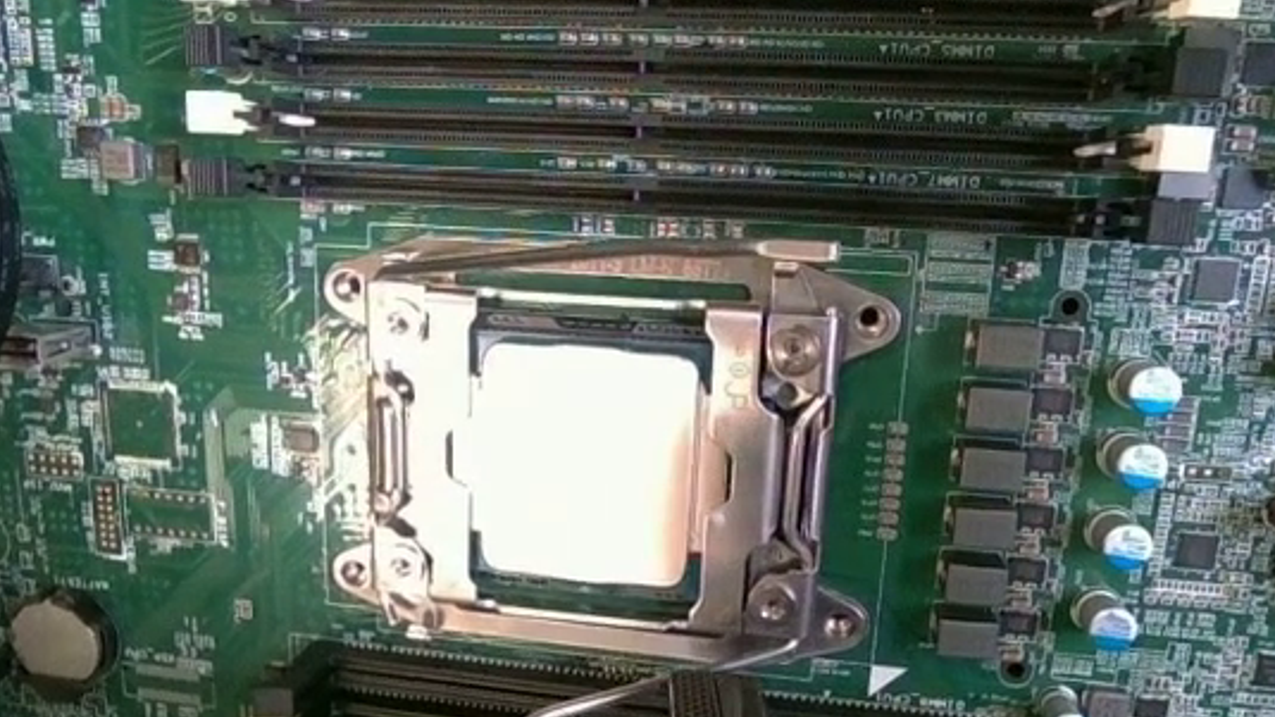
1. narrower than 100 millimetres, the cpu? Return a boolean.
true
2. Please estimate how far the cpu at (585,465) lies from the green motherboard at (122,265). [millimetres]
98 millimetres
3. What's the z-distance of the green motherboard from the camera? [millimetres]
178 millimetres
